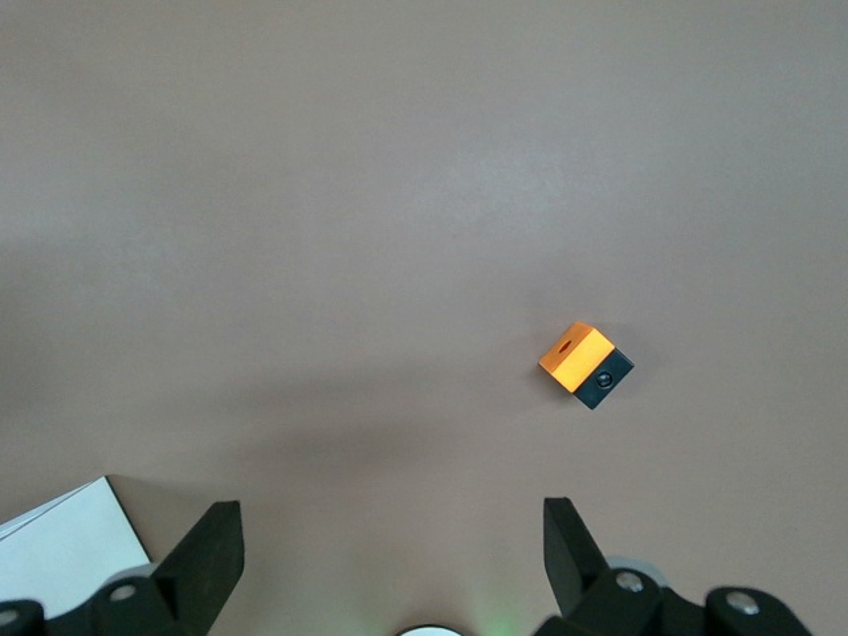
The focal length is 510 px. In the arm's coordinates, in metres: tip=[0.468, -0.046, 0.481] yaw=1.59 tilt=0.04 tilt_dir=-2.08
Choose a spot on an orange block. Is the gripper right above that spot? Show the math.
Orange block: pixel (584, 366)
Where the gripper would land: (429, 331)
Error right in the picture ≈ 0.174 m
Error up in the picture ≈ -0.031 m
Picture right, in the arm's axes = (cos(yaw), sin(yaw)) = (cos(1.59), sin(1.59)) = (-0.019, 1.000)
Picture up, in the arm's axes = (-sin(yaw), cos(yaw)) = (-1.000, -0.019)
Move = error right × picture right + error up × picture up = 0.174 × (-0.019, 1.000) + (-0.031) × (-1.000, -0.019) = (0.028, 0.175) m
Goal = tip + move = (0.468, -0.046) + (0.028, 0.175) = (0.496, 0.129) m
Distance to move = √(0.028² + 0.175²) = 0.177 m
Lined up (within 0.02 m)? 0.177 ≥ 0.02, so no
